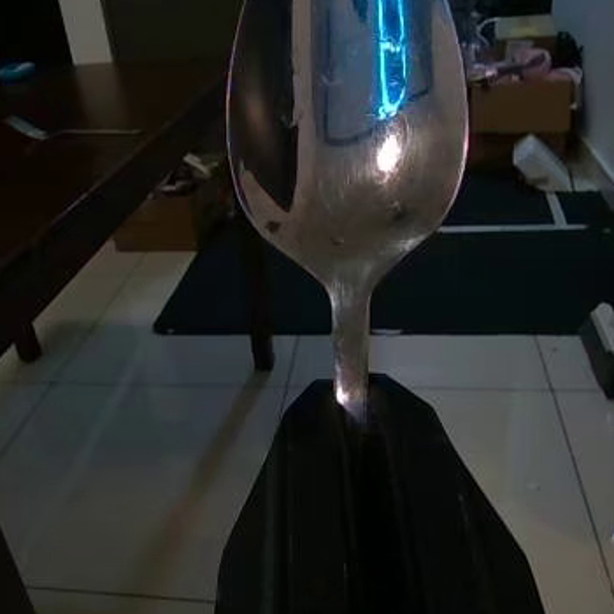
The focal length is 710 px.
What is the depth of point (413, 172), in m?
0.113
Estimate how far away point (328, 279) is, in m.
0.124
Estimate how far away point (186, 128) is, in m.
1.037
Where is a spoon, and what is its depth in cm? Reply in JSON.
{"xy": [348, 69], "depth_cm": 11.1}
